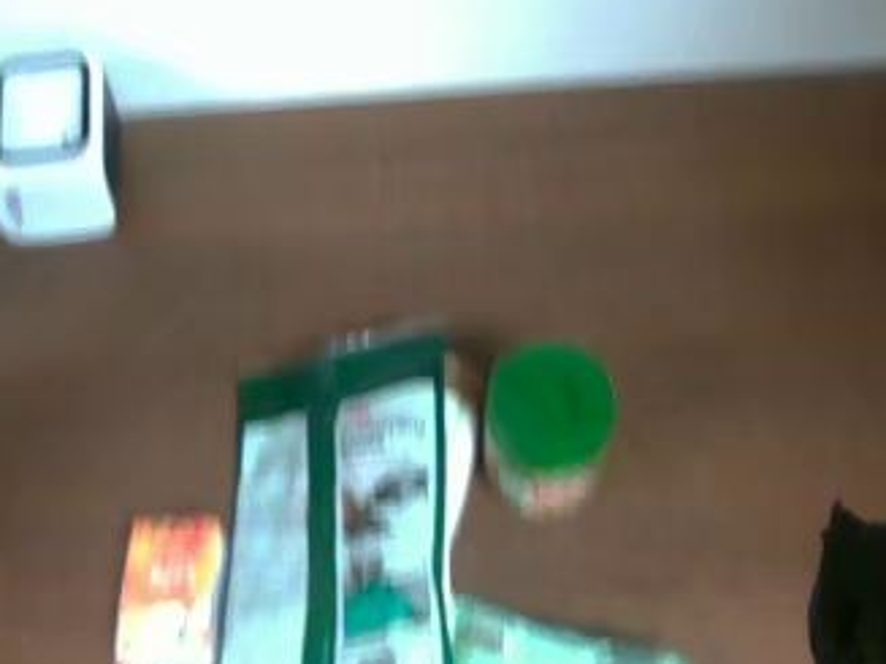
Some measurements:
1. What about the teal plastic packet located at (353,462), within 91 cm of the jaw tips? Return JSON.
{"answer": true}
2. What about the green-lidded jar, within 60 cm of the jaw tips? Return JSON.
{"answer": true}
